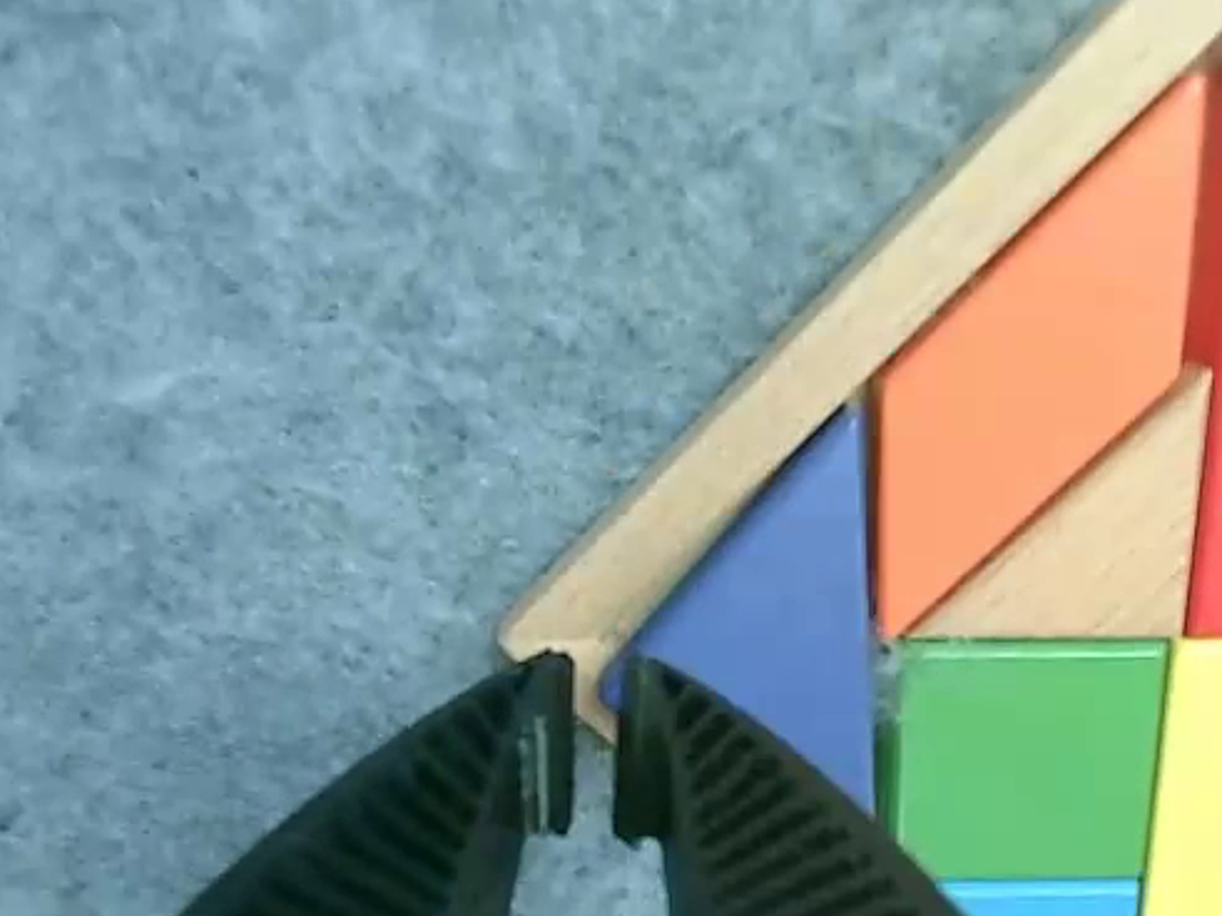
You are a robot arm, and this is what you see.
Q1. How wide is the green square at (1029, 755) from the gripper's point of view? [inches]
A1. 1.4 inches

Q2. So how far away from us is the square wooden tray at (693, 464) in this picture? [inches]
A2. 5.4 inches

